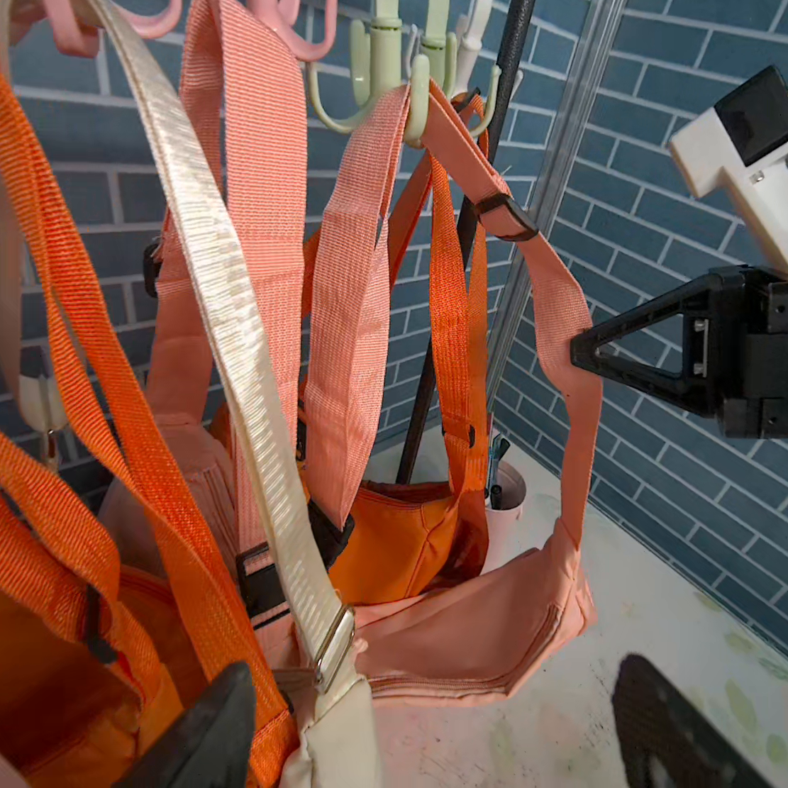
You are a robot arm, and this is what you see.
[request] Is the target, the cream fabric bag at (335, 740), left or right of where the fingers are?
[reply] The cream fabric bag at (335, 740) is positioned to the gripper's left.
[request] From the tips of the fingers, how far forward along the approach axis is the cream fabric bag at (335, 740)?
[reply] Along the tool axis, the cream fabric bag at (335, 740) sits beyond the tool tip by 7.6 cm.
